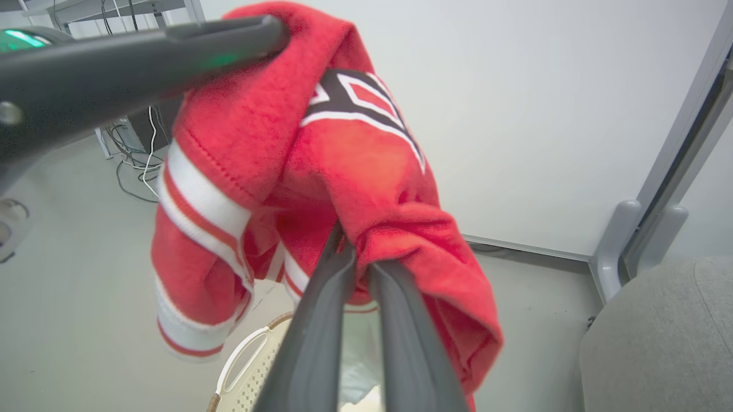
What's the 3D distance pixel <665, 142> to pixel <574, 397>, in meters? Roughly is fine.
approx 0.48 meters

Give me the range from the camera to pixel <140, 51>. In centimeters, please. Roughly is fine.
About 6 centimeters from the camera.

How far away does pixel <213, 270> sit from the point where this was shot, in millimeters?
Pixel <213, 270> sits about 91 millimeters away.

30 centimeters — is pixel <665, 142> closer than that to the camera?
nope

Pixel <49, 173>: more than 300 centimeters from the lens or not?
nope

